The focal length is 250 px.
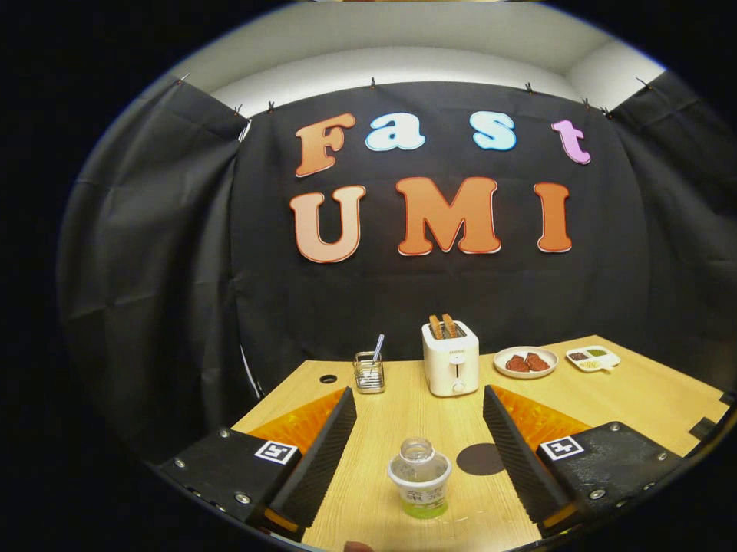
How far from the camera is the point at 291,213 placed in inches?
35.80

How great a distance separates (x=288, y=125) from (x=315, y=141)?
9.25 inches

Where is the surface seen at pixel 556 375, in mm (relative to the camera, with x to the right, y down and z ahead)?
(482, 304, 475)

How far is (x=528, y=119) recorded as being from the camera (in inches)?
28.69

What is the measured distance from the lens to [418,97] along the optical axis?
821mm

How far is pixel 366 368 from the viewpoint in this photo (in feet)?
1.986

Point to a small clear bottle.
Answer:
(420, 479)

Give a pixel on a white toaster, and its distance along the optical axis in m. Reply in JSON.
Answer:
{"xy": [451, 359], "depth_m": 0.495}

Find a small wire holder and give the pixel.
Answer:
[369, 372]

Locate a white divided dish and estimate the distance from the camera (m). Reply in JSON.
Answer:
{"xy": [593, 358], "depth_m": 0.474}

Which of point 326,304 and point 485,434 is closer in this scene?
point 485,434

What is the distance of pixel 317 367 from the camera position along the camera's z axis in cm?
75.7

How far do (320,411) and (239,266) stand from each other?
3.179 ft

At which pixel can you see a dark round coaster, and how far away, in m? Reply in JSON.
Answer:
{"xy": [480, 458], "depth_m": 0.281}

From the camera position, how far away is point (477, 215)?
774mm

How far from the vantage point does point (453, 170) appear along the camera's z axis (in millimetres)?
789

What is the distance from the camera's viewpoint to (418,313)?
0.822 m

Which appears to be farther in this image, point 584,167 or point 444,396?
point 584,167

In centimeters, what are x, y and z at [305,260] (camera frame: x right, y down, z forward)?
(-23.3, -6.6, 90.1)

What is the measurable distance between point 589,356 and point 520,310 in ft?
1.061

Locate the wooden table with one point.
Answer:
(642, 391)

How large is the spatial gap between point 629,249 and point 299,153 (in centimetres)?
151.4

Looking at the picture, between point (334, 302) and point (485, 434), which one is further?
point (334, 302)
